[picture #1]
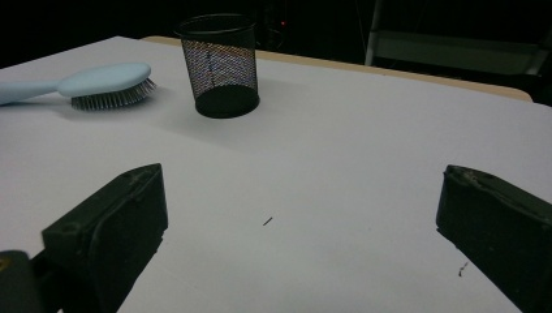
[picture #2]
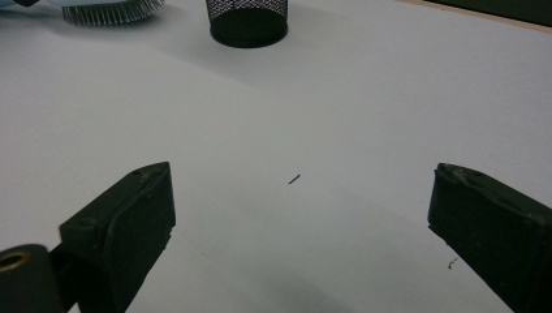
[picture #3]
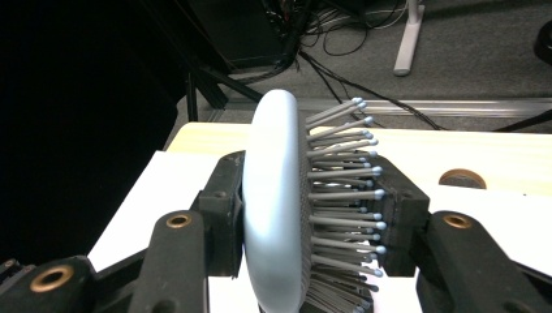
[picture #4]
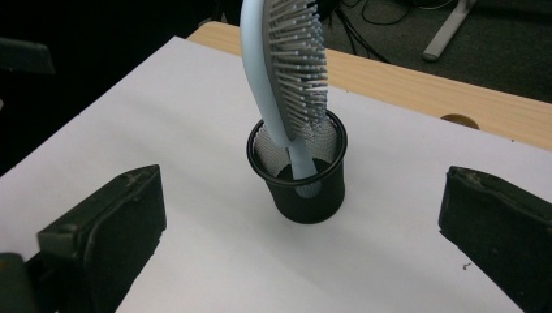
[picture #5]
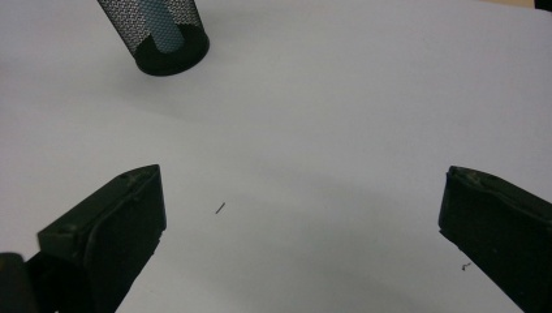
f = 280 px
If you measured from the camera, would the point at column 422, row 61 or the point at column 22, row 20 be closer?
I'd say the point at column 422, row 61.
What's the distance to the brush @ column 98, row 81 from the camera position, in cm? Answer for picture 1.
Its depth is about 34 cm.
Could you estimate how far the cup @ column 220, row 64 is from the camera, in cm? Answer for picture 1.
About 30 cm.
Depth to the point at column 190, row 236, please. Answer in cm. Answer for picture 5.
Approximately 20 cm.
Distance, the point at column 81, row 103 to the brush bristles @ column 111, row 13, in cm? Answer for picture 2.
Somewhere around 14 cm.
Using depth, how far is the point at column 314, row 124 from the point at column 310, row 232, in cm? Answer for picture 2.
My estimate is 8 cm.
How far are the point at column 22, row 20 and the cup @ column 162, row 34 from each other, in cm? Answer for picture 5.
About 28 cm apart.
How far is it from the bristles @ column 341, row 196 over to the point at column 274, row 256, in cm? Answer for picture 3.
I'd say 3 cm.
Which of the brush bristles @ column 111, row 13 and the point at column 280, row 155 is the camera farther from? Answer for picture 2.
the brush bristles @ column 111, row 13
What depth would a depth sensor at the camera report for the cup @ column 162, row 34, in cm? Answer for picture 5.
The cup @ column 162, row 34 sits about 26 cm away.
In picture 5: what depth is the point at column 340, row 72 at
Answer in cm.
Close to 27 cm.
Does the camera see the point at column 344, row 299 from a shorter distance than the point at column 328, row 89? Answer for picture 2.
Yes
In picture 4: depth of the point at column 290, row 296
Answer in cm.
Around 27 cm.
